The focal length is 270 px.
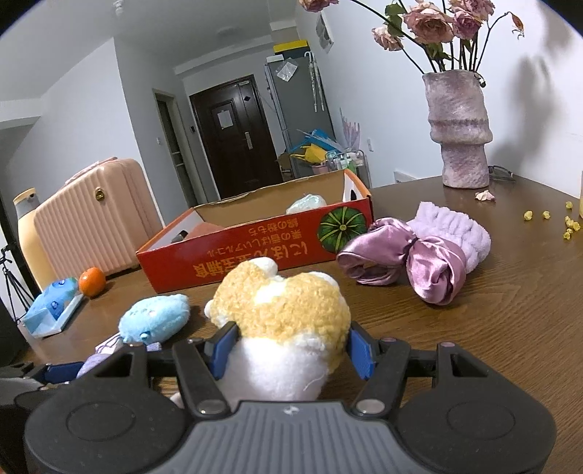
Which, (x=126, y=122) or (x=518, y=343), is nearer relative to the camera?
(x=518, y=343)

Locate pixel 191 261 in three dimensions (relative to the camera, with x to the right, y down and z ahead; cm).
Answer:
(-13.3, -0.2, 34.4)

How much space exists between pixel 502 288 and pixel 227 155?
4.824 metres

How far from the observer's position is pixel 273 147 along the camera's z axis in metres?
4.438

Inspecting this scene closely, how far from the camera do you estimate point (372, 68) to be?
3.834 feet

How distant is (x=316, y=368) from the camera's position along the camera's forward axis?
0.114 m

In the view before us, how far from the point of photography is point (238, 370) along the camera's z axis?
112 millimetres

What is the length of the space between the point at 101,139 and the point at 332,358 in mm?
3171

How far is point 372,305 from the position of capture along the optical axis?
0.785 ft

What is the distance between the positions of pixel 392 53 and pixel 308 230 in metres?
1.153

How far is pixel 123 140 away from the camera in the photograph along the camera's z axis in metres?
2.190

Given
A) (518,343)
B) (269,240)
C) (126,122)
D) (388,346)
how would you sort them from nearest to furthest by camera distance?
(388,346) → (518,343) → (269,240) → (126,122)

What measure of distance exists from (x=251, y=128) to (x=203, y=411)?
486.2 centimetres

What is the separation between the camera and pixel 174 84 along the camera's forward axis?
338.1cm

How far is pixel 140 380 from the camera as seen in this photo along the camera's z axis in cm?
6.5

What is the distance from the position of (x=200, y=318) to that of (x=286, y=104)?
2.905 metres

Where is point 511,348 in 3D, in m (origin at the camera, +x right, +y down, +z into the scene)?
(0.163, 0.063, 0.145)

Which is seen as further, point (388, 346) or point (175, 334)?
point (175, 334)

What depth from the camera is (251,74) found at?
12.423ft

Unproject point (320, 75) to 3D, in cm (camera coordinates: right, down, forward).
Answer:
(30.3, -201.2, 240.0)

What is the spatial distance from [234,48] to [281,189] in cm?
452.0

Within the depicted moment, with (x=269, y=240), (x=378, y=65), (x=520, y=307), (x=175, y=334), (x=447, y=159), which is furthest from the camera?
(x=378, y=65)

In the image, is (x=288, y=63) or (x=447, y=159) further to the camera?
(x=288, y=63)
